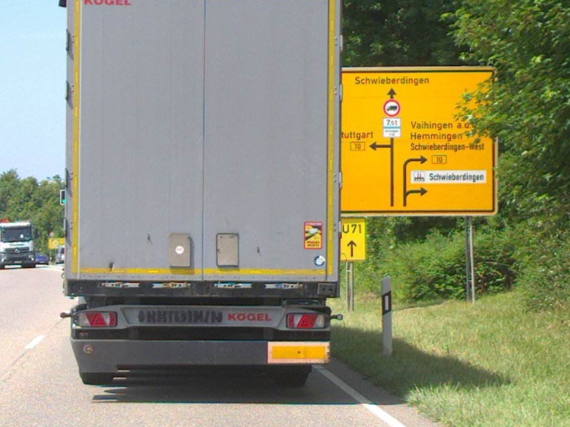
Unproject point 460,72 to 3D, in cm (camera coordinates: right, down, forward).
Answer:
(358, -285, 4407)

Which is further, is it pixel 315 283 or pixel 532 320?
pixel 532 320

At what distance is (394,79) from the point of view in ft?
145

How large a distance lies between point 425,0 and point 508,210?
1123 centimetres

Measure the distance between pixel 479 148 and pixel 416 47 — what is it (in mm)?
7393

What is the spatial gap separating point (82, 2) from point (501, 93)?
1027 inches

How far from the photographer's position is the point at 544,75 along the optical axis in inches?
1411

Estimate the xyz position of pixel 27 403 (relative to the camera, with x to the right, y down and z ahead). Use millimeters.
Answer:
(-2401, 1764, 19932)

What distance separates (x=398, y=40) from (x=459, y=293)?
7559mm

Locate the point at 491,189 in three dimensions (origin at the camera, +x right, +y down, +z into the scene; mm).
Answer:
(4212, -478, 44057)

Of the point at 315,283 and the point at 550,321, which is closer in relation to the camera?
the point at 315,283

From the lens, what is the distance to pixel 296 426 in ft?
58.9

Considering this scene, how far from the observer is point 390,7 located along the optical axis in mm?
50163

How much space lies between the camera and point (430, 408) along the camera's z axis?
65.0 ft

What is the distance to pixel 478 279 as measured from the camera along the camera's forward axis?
46.2 m

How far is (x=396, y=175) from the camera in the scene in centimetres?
4413

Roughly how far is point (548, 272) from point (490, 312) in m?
1.64

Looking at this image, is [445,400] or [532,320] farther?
[532,320]

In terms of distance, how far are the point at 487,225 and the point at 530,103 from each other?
12686mm

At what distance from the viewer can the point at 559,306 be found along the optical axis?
36324 mm

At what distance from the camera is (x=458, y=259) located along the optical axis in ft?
152
